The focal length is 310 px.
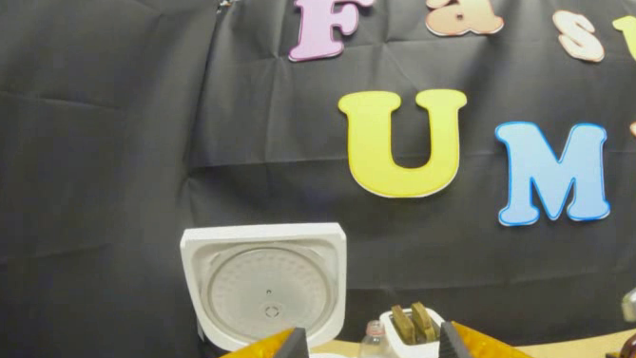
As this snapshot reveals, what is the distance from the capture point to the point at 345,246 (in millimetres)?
469

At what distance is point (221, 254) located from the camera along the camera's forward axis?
0.426 m

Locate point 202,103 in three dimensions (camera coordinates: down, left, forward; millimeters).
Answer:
(-321, 439, 1051)

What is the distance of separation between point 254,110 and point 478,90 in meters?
0.711

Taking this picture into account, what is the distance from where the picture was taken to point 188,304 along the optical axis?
2.894 ft

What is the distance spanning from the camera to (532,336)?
2.041 feet

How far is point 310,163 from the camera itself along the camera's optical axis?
89.7 cm

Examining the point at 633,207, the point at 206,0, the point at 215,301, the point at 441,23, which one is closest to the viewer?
the point at 215,301

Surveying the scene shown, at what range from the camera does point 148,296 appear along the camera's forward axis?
76.4 cm

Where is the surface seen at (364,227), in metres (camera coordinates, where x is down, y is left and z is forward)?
(0.154, -0.129, 0.831)

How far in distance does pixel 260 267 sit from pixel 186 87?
872 mm

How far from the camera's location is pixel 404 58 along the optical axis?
847mm

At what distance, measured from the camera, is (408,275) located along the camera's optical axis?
2.551 feet

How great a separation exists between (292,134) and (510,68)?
0.717m

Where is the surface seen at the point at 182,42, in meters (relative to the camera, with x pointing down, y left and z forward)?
(-0.588, 0.543, 0.973)

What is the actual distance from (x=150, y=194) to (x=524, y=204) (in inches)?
43.21

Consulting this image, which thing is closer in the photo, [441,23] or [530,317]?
[530,317]

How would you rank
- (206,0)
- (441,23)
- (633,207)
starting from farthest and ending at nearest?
(206,0)
(441,23)
(633,207)

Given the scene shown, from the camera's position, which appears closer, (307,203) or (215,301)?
(215,301)

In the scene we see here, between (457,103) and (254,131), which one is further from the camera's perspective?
(254,131)

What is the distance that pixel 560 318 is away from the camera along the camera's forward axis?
59.5cm

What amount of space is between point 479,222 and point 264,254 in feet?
1.926

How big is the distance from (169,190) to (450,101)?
91.8cm
